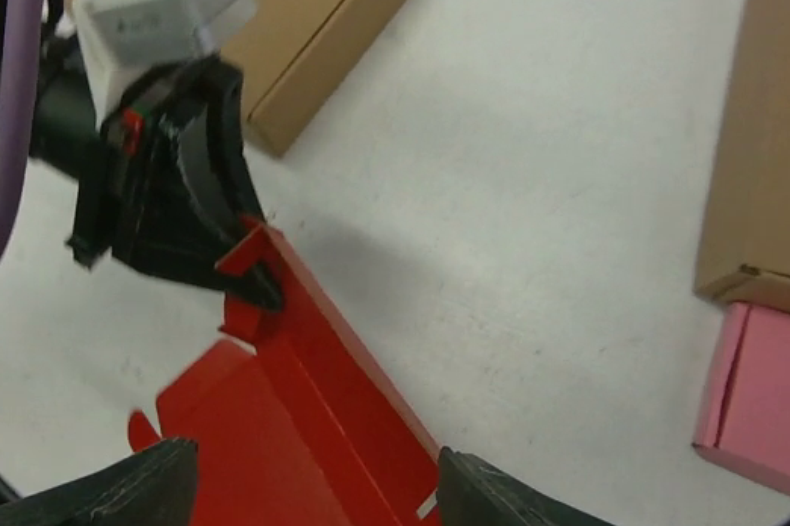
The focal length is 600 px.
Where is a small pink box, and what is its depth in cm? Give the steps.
Pixel: (749, 423)
Edges: (748, 306), (748, 476)
Apparent size = 476 - 306 = 170 px
Physical size ~ 8.5 cm
Depth = focal length * physical size / apparent size = 600 * 8.5 / 170 = 30.0 cm
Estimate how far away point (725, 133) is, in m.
0.345
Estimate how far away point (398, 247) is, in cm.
39.7
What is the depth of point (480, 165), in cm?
39.8
